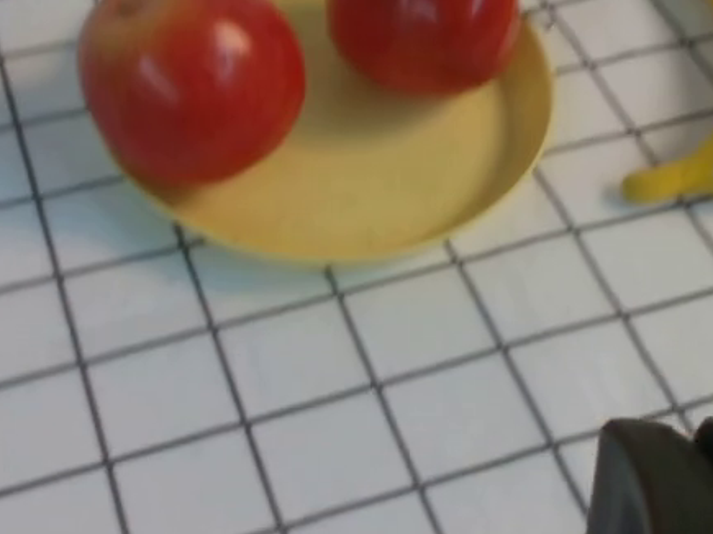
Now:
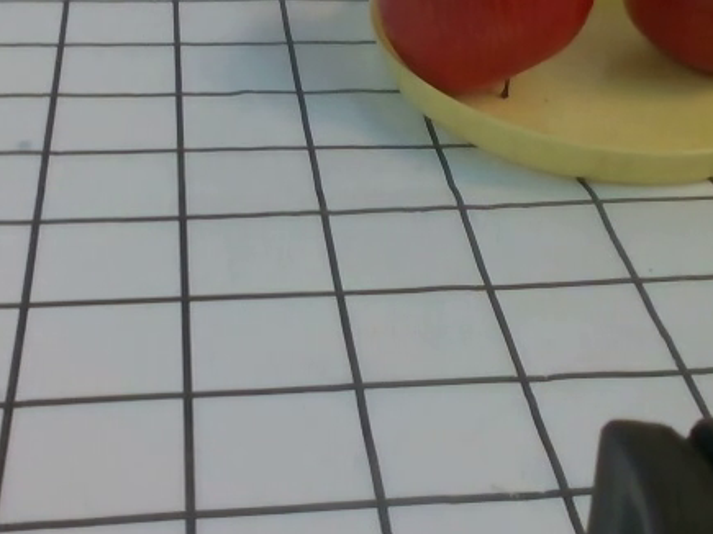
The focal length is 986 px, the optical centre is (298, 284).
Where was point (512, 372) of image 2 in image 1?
[271, 522]
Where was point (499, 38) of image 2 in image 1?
[218, 153]
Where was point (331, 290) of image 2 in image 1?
[99, 461]
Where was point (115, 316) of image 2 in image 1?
out of view
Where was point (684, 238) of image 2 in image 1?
[416, 319]
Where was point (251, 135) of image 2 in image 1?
out of view
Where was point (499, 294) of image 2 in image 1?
[255, 429]
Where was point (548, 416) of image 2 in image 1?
out of view
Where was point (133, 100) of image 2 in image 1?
out of view
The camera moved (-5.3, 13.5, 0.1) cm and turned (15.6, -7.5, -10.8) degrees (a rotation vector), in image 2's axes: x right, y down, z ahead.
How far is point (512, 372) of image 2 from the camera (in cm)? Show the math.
Match in image 1: (271, 522)
Lens distortion: small
Corrected for the turn = (271, 522) rotated by (-15.6, 7.5, 10.8) degrees = (328, 836)
Disparity in y = 836 − 372 = 464 px
Pixels from centre = 836 − 284 = 552 px
Depth = (focal length × move down − pixels from centre × move ahead) ÷ disparity = (986 × 13.5 − 552 × 0.1) ÷ 464 = (13311 − 55.2) ÷ 464 = 13255.8 ÷ 464 = 28.6 cm
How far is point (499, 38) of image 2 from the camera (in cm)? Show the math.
Match in image 1: (218, 153)
Lens distortion: small
Corrected for the turn = (218, 153) rotated by (-15.6, 7.5, 10.8) degrees = (348, 421)
Disparity in y = 421 − 38 = 383 px
Pixels from centre = 421 − 284 = 137 px
Depth = (focal length × move down − pixels from centre × move ahead) ÷ disparity = (986 × 13.5 − 137 × 0.1) ÷ 383 = (13311 − 13.7) ÷ 383 = 13297.3 ÷ 383 = 34.7 cm
